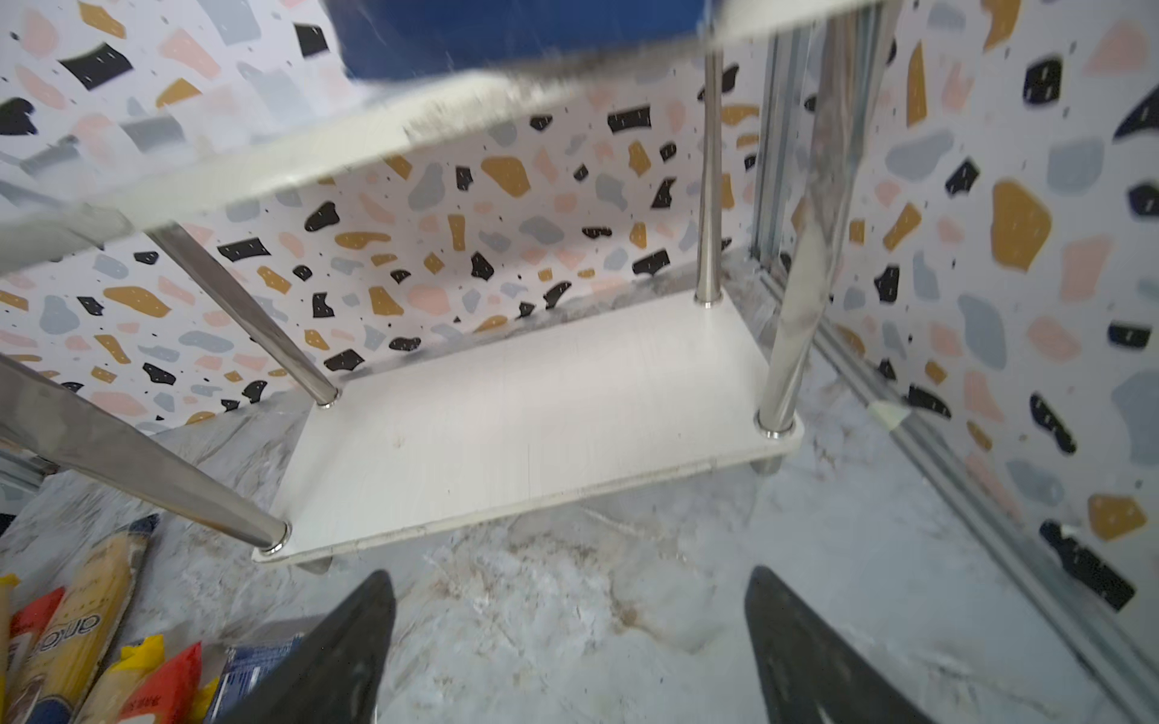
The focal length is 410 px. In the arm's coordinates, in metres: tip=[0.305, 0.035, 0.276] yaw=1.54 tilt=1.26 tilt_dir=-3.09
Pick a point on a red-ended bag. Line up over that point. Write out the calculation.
Red-ended bag: pixel (171, 680)
Where the gripper would land: (664, 721)
Offset right in the picture ≈ -0.369 m
Offset up in the picture ≈ 0.029 m
Picture right, in the arm's axes = (cos(yaw), sin(yaw)) = (cos(1.54), sin(1.54)) = (0.031, 1.000)
Picture up, in the arm's axes = (-sin(yaw), cos(yaw)) = (-1.000, 0.031)
Move = offset right × picture right + offset up × picture up = -0.369 × (0.031, 1.000) + 0.029 × (-1.000, 0.031) = (-0.040, -0.368) m
Goal = tip + move = (0.305, 0.035) + (-0.040, -0.368) = (0.265, -0.333) m
Distance to move = √((-0.040)² + (-0.368)²) = 0.370 m
Lined up to begin with (within 0.02 m)? 0.370 ≥ 0.02, so no
